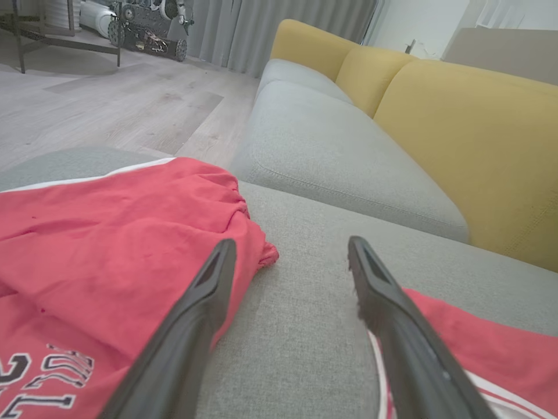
**Question:** distance camera the grey sofa @ x=325, y=146
**Answer:** 26.4 inches

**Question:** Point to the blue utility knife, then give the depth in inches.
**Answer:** I can't find the blue utility knife in this picture.

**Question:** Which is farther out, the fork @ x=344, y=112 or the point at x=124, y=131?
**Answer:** I can't spot any fork.

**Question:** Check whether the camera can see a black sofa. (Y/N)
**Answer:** N

